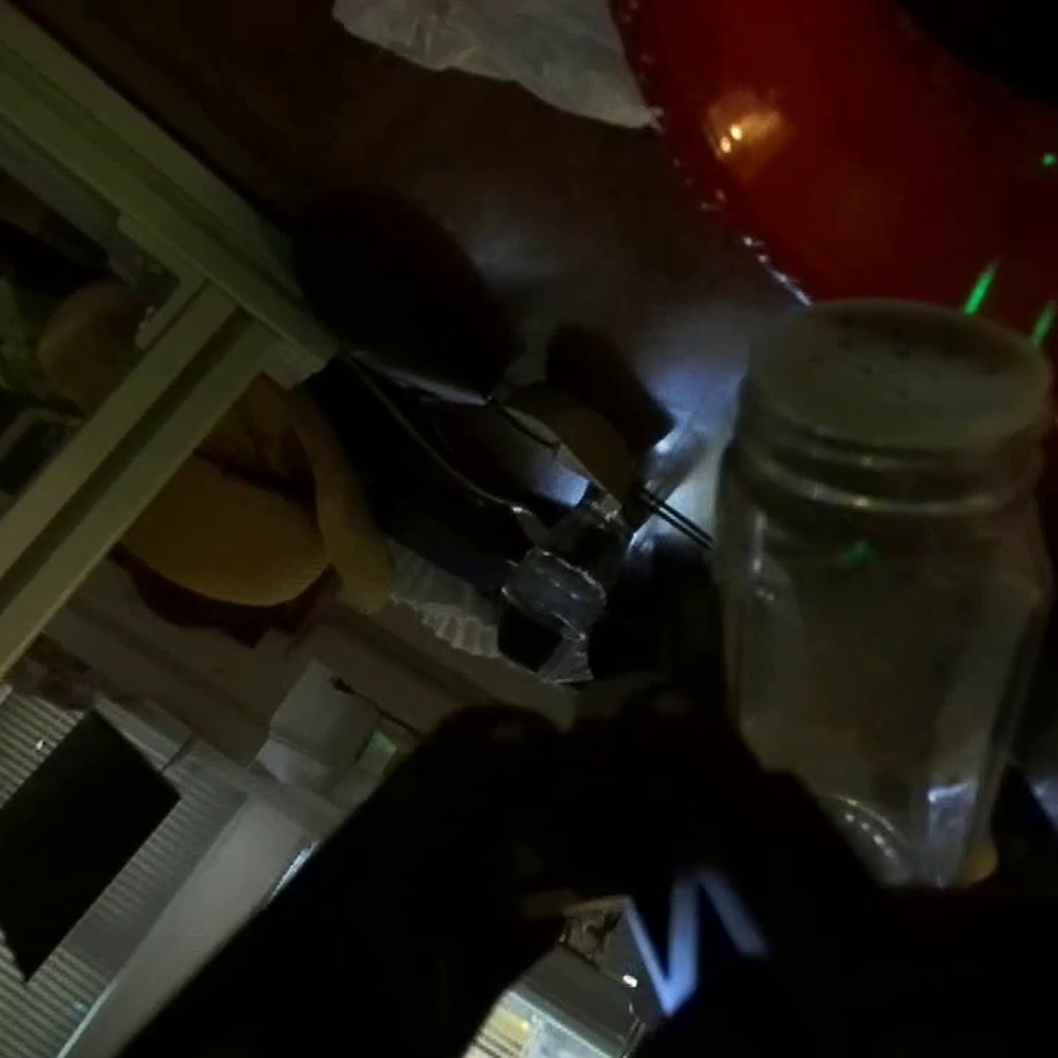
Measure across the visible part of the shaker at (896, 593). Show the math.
Real size ≈ 4.4 cm
Endpoints: (719, 593), (1049, 593)
Size in the image = 1049 - 719 = 330 px
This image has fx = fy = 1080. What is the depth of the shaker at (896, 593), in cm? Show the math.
Distance from the camera = focal length * real size / size in the image = 1080 * 4.4 / 330 = 14.4 cm
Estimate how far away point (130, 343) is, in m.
0.731
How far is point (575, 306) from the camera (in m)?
0.401
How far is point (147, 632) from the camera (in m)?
2.063
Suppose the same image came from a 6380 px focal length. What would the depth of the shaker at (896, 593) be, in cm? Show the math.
Distance from the camera = focal length * real size / size in the image = 6380 * 4.4 / 330 = 85.1 cm
